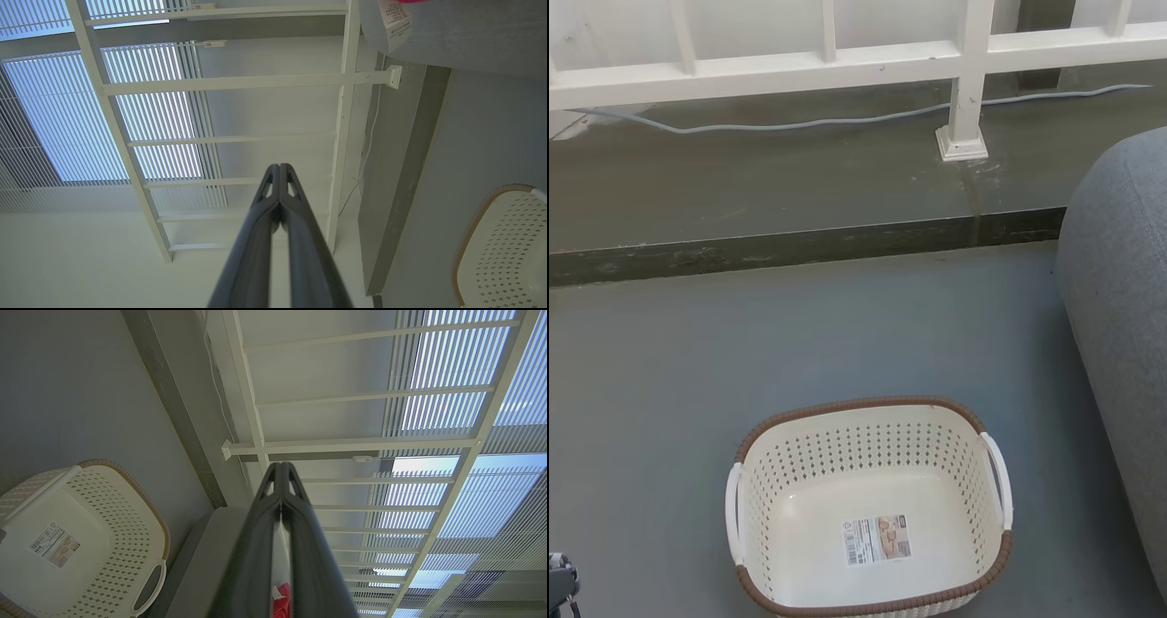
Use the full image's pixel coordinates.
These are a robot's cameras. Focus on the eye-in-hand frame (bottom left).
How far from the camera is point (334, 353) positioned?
0.84 meters

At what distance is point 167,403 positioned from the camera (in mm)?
655

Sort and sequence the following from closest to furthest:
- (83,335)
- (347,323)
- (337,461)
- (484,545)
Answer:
(83,335), (347,323), (337,461), (484,545)

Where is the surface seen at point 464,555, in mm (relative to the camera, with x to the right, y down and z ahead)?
(1254, 649, 1311)

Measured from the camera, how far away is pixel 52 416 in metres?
0.37

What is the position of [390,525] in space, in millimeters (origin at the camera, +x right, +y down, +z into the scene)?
(669, 394, 1179)

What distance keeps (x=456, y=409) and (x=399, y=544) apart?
866 millimetres

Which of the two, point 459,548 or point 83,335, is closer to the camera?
point 83,335

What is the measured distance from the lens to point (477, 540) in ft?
3.98

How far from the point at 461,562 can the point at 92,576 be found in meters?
1.95

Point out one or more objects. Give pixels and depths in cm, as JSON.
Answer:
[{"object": "basket", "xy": [81, 536], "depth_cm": 40.9}]

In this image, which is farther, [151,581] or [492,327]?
[492,327]

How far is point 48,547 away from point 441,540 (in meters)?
1.75

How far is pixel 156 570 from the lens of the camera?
439mm

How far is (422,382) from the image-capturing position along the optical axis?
2.419 feet

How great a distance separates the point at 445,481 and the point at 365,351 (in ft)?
2.23

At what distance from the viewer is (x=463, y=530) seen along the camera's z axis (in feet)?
3.88

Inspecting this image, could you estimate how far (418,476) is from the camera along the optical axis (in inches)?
39.48
